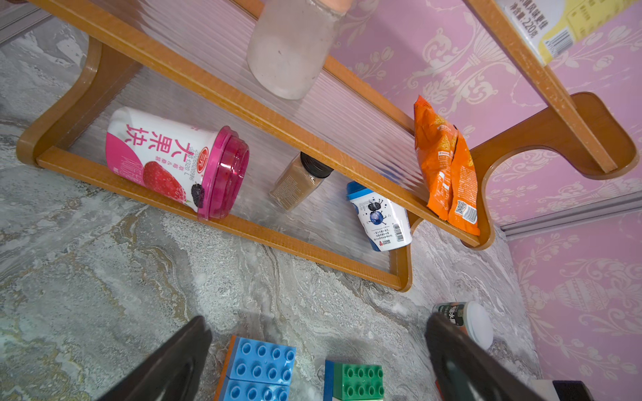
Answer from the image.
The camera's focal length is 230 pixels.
1. Give the straight-line distance between the blue slab at [258, 368] and the tool tip. Give it in millimeters. Digits only.
175
2. Align with the white-lidded jar at [475, 322]: left or right?
right
3. Tell me if the pink yogurt cup at [174, 163] is further right than the fingers. (yes/no)
No.
